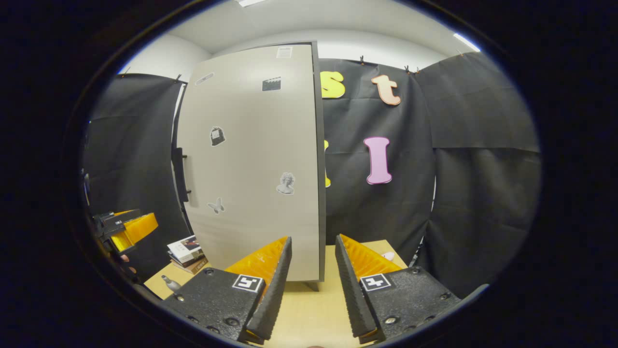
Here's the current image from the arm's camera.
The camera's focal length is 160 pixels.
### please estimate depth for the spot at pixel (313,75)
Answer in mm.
Roughly 306 mm

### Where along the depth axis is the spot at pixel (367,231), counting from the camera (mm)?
Roughly 886 mm

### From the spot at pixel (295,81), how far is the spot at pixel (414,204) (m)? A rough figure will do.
Roughly 1.02 m

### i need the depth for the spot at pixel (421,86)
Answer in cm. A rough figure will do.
Roughly 70 cm

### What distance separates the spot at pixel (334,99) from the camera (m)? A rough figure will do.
Roughly 0.82 m

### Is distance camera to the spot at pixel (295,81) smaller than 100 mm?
No

